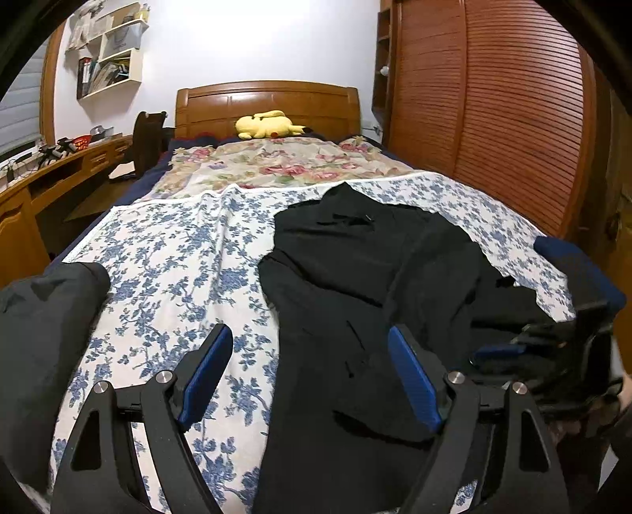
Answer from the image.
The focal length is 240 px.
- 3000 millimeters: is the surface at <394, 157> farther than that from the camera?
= No
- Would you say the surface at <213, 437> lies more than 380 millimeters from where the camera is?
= No
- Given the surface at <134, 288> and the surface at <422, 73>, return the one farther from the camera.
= surface at <422, 73>
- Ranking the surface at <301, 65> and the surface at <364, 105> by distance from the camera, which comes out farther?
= surface at <364, 105>
